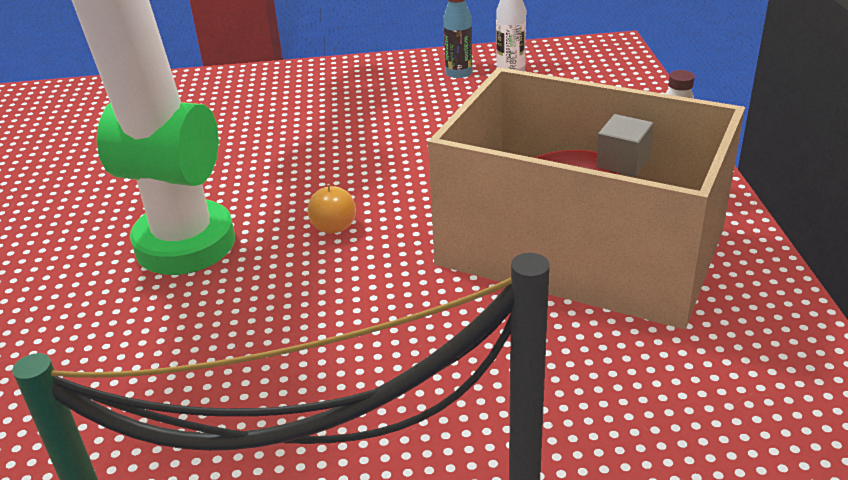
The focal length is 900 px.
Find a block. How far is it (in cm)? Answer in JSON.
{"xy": [624, 145], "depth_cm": 100.2}
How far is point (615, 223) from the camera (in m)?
0.93
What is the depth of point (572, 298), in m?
1.01
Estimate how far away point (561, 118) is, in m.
1.11
